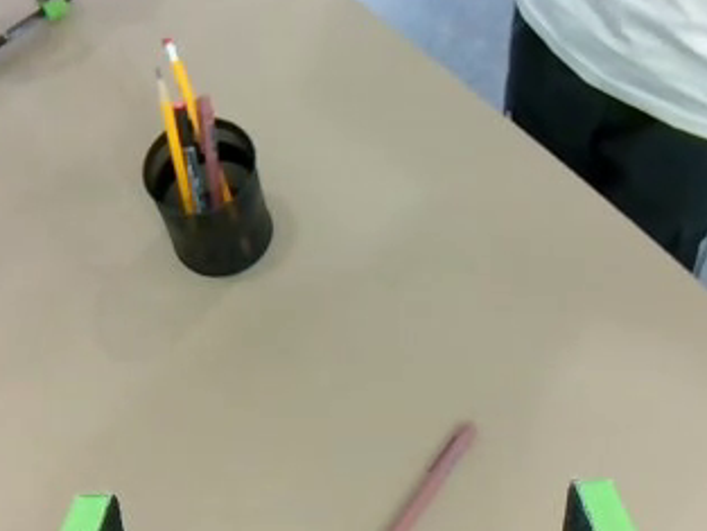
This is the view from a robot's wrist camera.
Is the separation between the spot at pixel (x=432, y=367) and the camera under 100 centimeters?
yes
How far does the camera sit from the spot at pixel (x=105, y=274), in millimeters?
640
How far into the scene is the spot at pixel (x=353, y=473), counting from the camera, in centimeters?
56.0
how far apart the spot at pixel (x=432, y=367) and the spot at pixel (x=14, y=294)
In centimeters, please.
34.2
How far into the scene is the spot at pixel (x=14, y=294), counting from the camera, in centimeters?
63.4
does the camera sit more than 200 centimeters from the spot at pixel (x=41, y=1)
no
